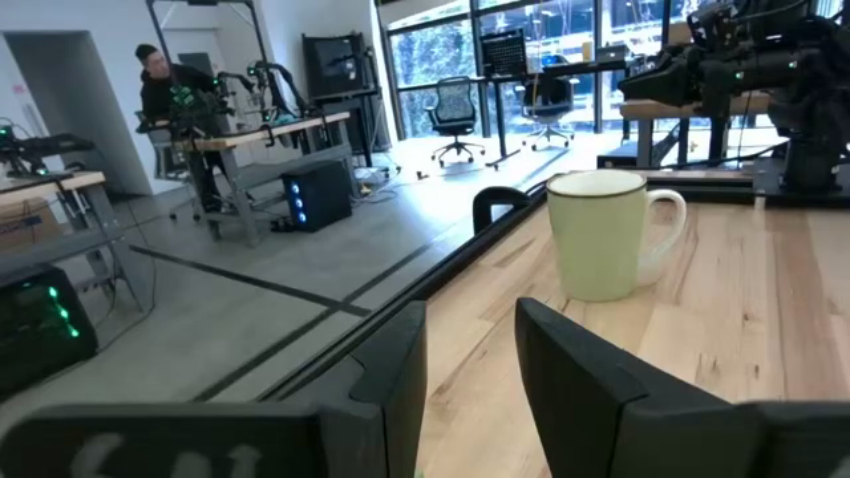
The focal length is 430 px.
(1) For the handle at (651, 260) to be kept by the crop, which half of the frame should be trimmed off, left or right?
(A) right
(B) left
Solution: (B)
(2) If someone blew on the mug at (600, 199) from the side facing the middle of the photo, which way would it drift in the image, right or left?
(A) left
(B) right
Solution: (B)
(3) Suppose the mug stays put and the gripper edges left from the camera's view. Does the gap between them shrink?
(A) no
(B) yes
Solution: (A)
